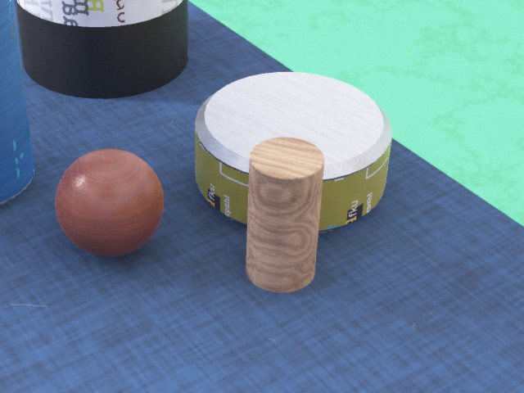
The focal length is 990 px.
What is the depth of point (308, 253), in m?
0.380
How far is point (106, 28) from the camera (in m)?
0.477
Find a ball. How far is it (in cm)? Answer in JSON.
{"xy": [109, 202], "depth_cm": 37.3}
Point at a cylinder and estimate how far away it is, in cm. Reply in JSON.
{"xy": [283, 213], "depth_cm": 36.3}
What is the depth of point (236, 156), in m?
0.401
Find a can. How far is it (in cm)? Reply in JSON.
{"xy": [297, 115], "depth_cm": 42.7}
